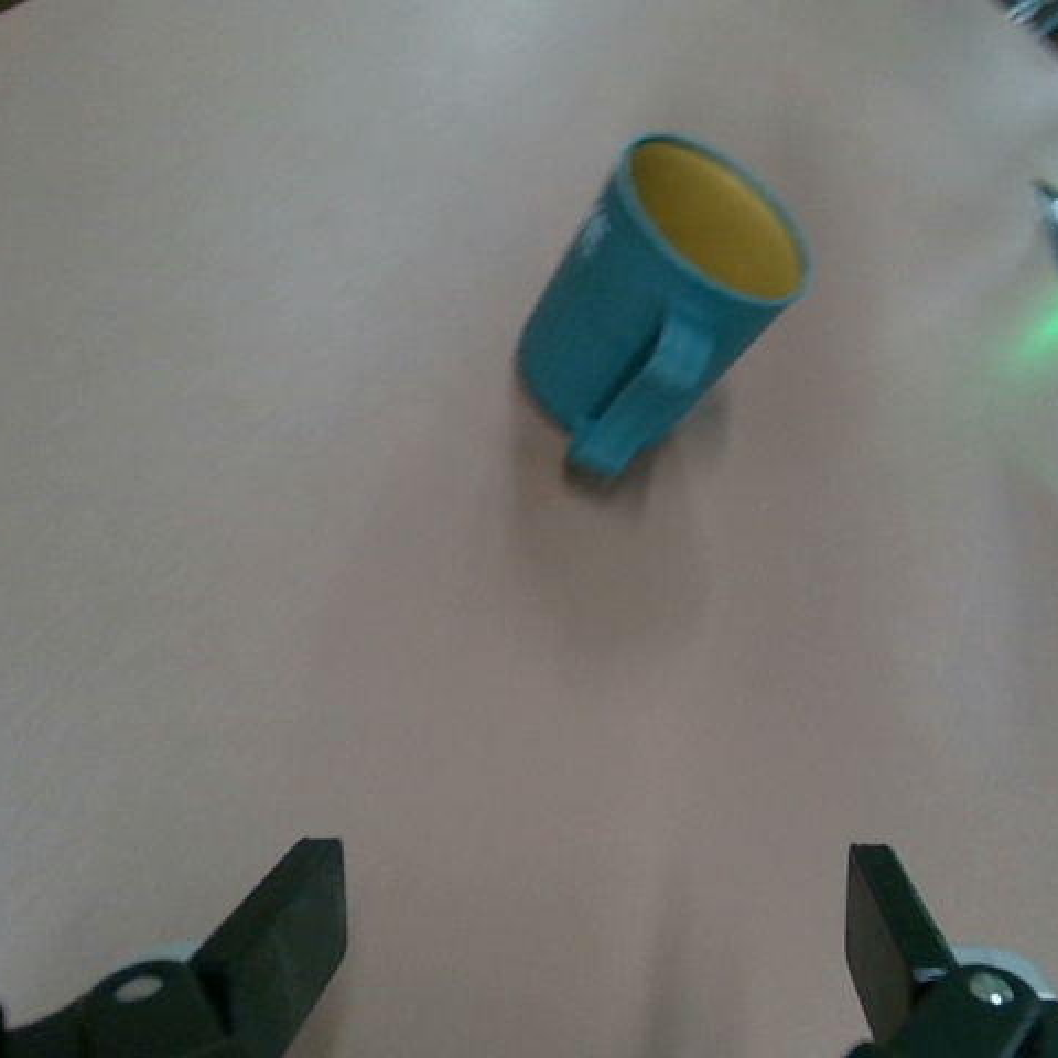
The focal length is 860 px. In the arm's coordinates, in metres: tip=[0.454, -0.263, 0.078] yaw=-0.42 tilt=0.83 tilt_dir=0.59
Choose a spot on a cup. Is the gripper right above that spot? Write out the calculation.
Cup: pixel (657, 298)
Going straight down, the gripper lands at: (454, 929)
Offset right in the image ≈ 0.023 m
Offset up in the image ≈ 0.183 m
Image right, in the arm's axes = (cos(yaw), sin(yaw)) = (cos(-0.42), sin(-0.42)) = (0.913, -0.408)
Image up, in the arm's axes = (-sin(yaw), cos(yaw)) = (0.408, 0.913)
Move = offset right × image right + offset up × image up = 0.023 × (0.913, -0.408) + 0.183 × (0.408, 0.913) = (0.096, 0.158) m
Target = tip + move = (0.454, -0.263) + (0.096, 0.158) = (0.550, -0.105) m
Distance to move = √(0.096² + 0.158²) = 0.185 m
Lined up (within 0.02 m)? 0.185 ≥ 0.02, so no
